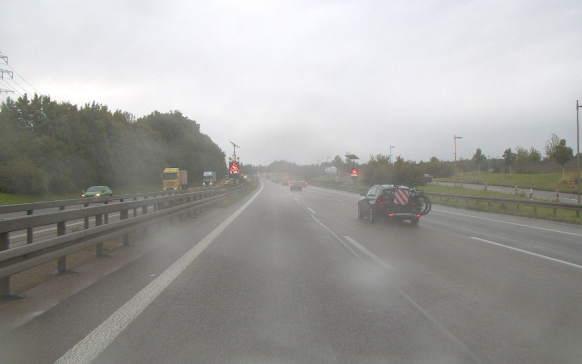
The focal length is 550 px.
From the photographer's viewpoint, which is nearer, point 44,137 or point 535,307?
point 535,307

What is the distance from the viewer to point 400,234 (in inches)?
653

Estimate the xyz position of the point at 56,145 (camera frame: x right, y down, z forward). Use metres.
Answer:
(-30.78, -4.57, 72.06)

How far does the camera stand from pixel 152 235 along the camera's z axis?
1568 centimetres

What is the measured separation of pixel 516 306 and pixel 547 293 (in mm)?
1150

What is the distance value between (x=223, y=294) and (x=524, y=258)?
279 inches

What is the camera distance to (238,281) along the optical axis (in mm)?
8508

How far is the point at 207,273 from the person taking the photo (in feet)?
30.4

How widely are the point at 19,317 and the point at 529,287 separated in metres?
6.95

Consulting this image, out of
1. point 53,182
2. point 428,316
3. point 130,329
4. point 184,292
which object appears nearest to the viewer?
point 130,329

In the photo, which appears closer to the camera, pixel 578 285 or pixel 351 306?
pixel 351 306

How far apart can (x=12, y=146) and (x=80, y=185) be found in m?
10.9

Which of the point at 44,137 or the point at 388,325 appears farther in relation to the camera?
the point at 44,137

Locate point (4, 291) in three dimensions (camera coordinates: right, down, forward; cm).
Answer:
(-370, 135, 710)

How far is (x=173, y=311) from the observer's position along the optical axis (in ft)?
21.7

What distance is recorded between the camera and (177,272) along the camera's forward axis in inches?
369

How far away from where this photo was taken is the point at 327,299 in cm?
739

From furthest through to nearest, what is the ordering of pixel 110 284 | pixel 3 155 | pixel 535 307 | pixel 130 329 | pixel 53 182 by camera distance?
pixel 53 182
pixel 3 155
pixel 110 284
pixel 535 307
pixel 130 329

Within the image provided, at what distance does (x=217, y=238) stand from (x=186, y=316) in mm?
8696

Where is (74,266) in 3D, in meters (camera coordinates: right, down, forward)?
(-4.01, 1.48, 10.20)

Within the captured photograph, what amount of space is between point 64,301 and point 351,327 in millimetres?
3799

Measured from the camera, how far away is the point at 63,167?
222ft

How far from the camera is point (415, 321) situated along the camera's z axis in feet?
20.0
